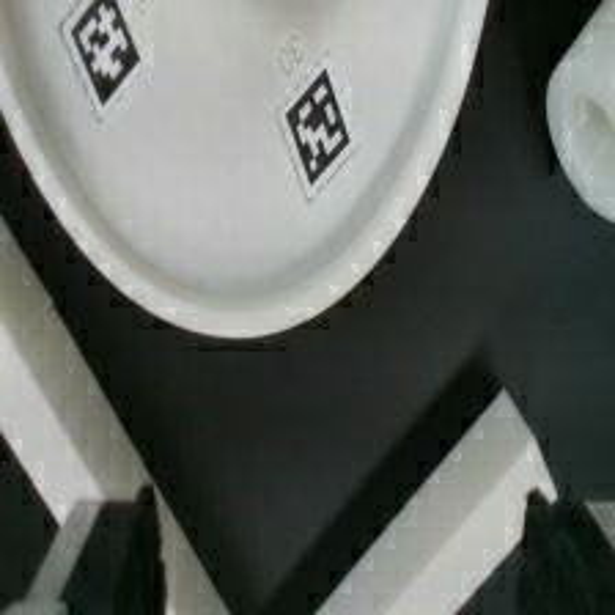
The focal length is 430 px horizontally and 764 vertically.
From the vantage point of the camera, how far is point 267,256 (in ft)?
0.63

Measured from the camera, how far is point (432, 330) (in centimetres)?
20.5

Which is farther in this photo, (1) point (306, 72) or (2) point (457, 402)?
(2) point (457, 402)

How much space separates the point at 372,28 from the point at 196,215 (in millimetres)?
87

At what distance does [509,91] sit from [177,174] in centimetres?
14.5

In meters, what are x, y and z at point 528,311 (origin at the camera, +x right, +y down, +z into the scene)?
(0.102, 0.002, 0.206)

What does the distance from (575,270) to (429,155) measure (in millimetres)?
79

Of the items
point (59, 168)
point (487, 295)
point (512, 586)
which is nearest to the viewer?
point (59, 168)

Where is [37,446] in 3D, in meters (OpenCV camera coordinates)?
(-0.114, 0.033, 0.180)

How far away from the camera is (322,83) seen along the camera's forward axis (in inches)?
7.16

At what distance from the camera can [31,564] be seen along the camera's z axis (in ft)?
0.72

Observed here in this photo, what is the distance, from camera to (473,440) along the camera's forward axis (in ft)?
0.67

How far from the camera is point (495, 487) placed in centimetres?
19.3

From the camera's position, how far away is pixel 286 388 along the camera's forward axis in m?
0.21

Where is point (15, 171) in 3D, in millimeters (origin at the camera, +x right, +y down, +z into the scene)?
(-128, -32, 187)

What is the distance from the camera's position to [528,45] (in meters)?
0.19

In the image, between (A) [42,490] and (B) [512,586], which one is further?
(B) [512,586]

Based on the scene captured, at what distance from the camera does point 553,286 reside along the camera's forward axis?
0.20 meters

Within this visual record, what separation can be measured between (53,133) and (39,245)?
0.03 meters

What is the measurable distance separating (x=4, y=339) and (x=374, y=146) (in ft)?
0.51

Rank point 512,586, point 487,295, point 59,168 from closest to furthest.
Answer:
point 59,168, point 487,295, point 512,586

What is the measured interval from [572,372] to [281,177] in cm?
15.1

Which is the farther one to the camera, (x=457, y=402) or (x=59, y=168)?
(x=457, y=402)
